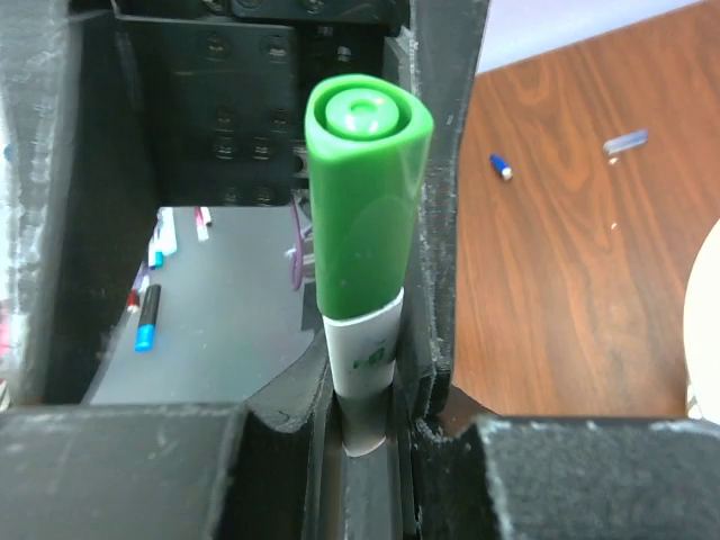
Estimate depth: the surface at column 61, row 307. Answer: I'd estimate 74 mm.
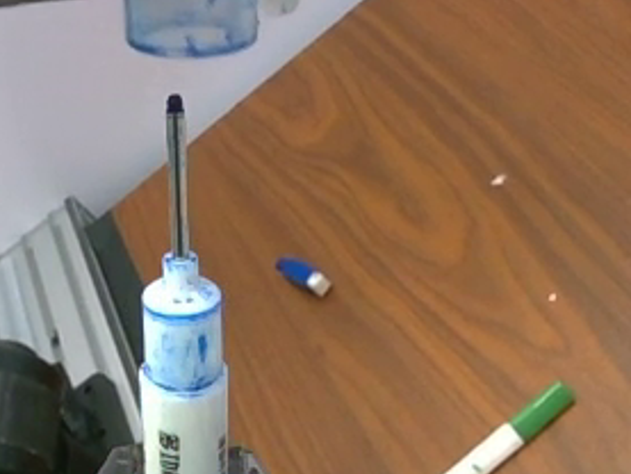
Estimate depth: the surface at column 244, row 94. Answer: I'd estimate 730 mm.
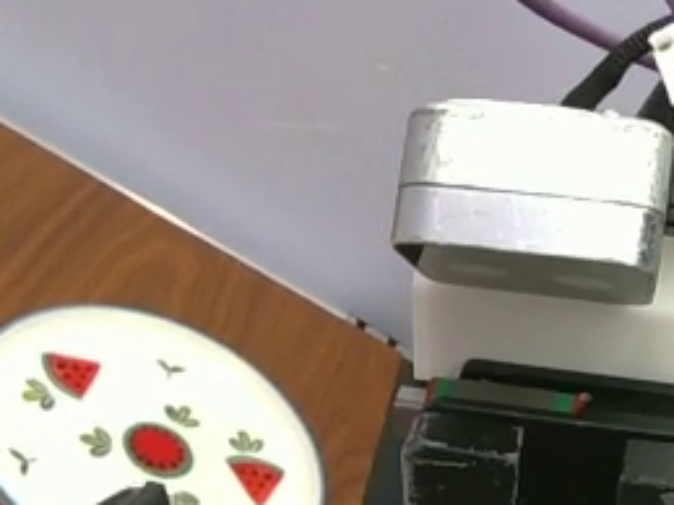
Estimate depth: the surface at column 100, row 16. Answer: I'd estimate 809 mm.
